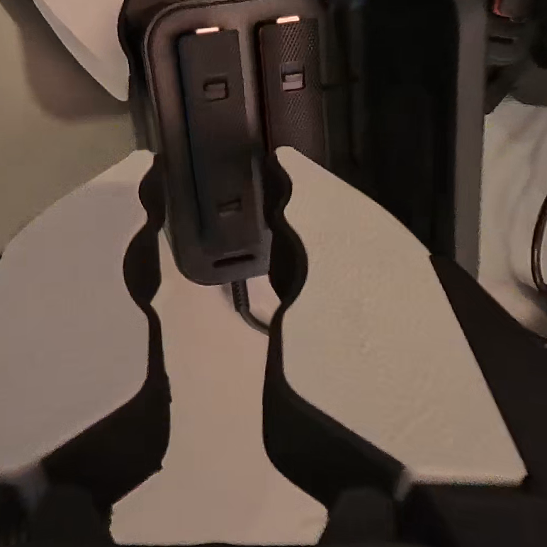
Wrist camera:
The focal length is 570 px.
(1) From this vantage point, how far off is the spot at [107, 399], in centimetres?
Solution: About 7.2 centimetres.
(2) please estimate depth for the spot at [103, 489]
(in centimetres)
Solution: About 7.4 centimetres.
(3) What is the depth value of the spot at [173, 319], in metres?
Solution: About 0.213 metres.
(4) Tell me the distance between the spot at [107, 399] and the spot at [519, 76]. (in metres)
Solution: About 0.200 metres.
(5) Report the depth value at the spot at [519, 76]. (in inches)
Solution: About 8.4 inches.
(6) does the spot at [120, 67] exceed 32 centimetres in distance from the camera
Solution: No.
